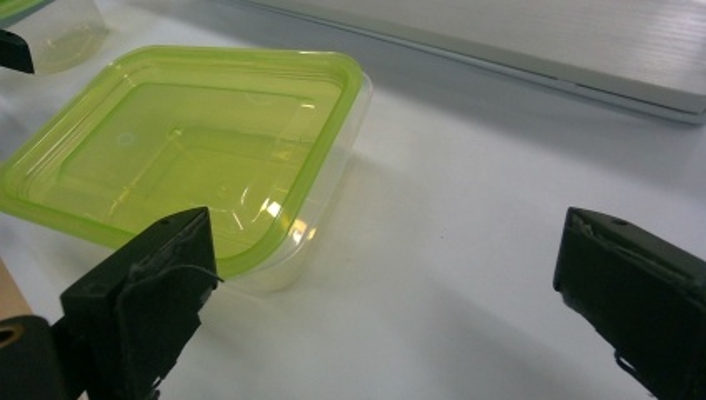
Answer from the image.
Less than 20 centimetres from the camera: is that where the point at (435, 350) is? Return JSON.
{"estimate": true}
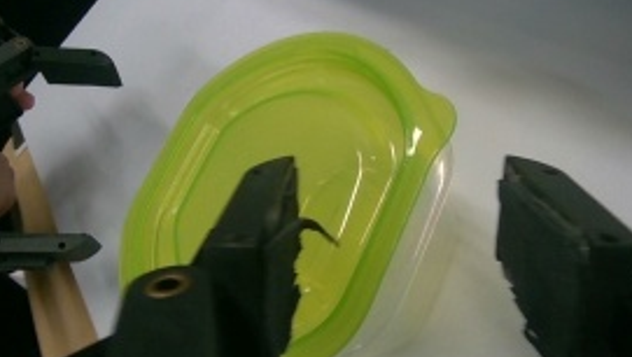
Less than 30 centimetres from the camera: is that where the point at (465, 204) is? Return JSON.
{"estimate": true}
